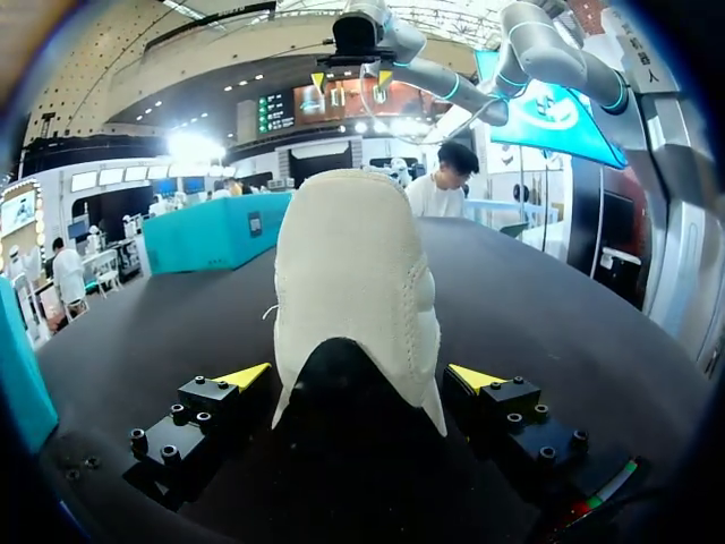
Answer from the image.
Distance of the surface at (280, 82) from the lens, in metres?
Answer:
around 4.211m
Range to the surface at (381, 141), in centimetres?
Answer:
around 514.7cm
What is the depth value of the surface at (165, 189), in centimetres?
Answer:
around 413.8cm
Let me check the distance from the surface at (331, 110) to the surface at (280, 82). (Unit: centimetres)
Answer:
around 158.9cm
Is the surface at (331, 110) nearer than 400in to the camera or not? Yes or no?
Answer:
yes
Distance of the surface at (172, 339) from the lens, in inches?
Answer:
around 7.5in
